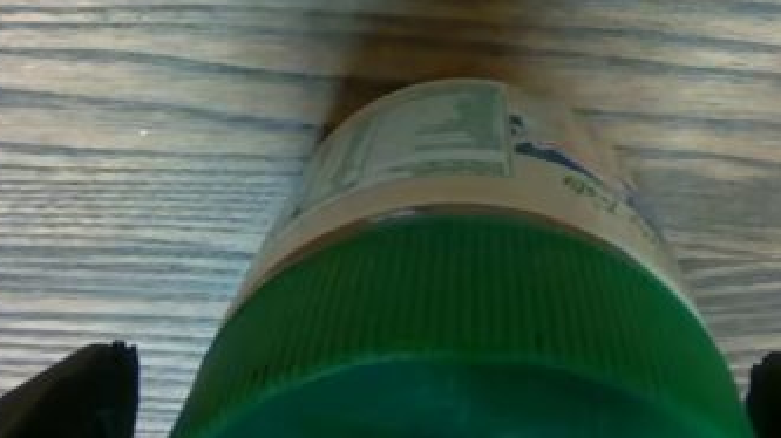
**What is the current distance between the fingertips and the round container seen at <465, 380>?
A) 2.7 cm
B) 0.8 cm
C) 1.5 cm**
A) 2.7 cm

